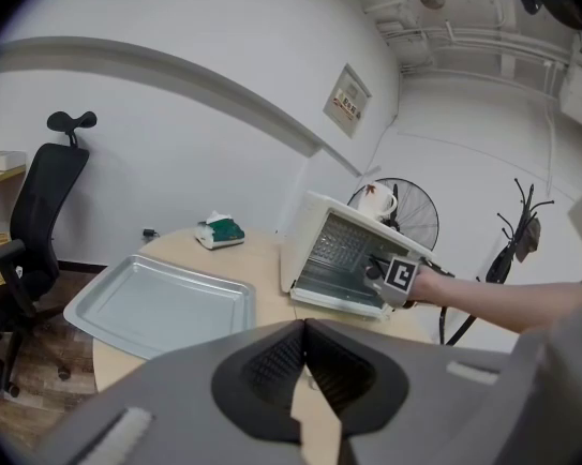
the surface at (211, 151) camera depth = 0.97 m
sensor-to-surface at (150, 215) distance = 0.91 m
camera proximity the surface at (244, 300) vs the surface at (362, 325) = The surface at (244, 300)
